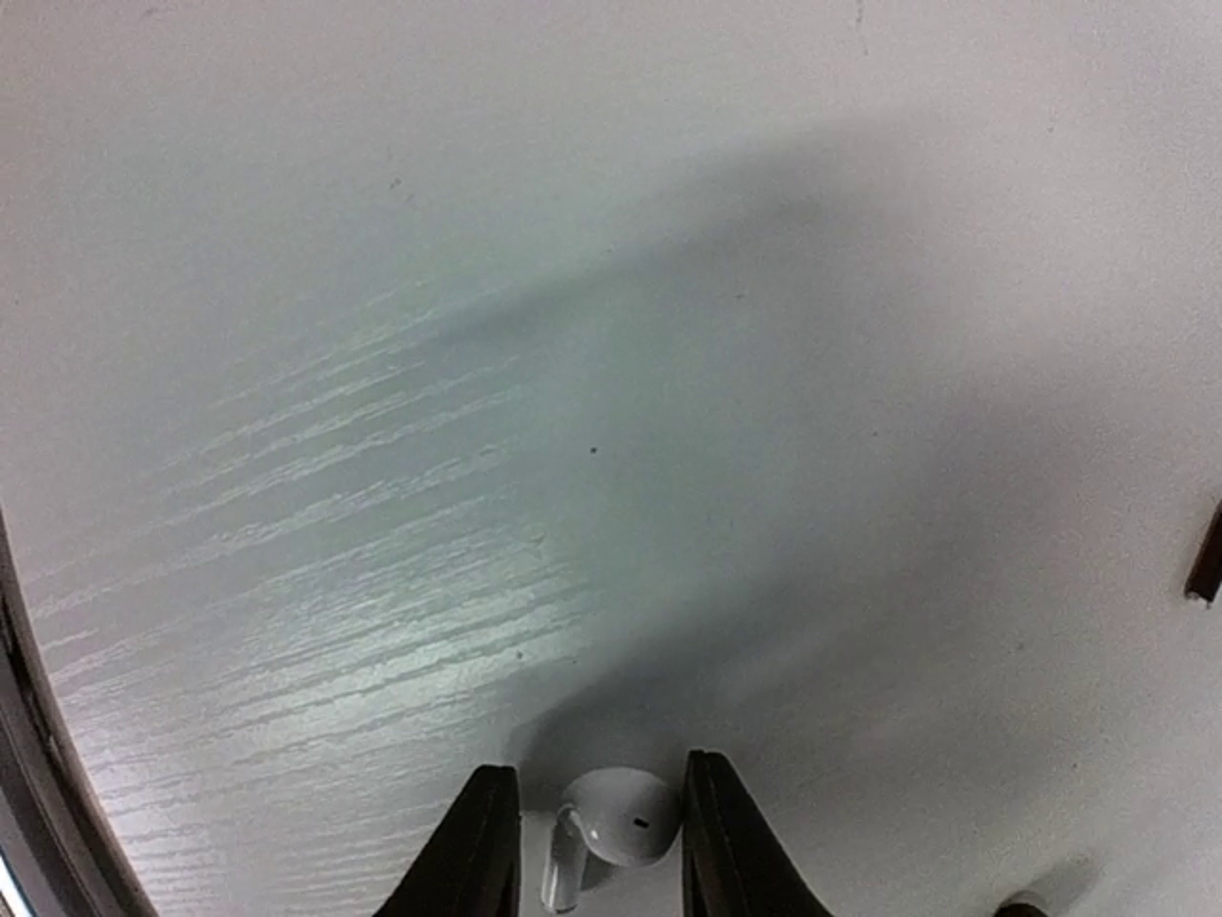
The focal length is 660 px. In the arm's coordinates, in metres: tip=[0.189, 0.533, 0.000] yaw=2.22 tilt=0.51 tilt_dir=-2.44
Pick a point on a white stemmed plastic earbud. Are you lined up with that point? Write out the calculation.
White stemmed plastic earbud: pixel (621, 816)
Spot straight below the gripper: (593, 794)
Offset right in the image ≈ 0.004 m
Offset up in the image ≈ -0.003 m
Image right, in the arm's axes = (cos(yaw), sin(yaw)) = (cos(2.22), sin(2.22)) = (-0.605, 0.797)
Image up, in the arm's axes = (-sin(yaw), cos(yaw)) = (-0.797, -0.605)
Move = offset right * image right + offset up * image up = 0.004 * (-0.605, 0.797) + (-0.003) * (-0.797, -0.605) = (0.000, 0.005) m
New position = tip + move = (0.189, 0.533) + (0.000, 0.005) = (0.189, 0.538) m
Distance to move = sqrt(0.000^2 + 0.005^2) = 0.005 m
Lined up (within 0.02 m)? 0.005 < 0.02, so yes
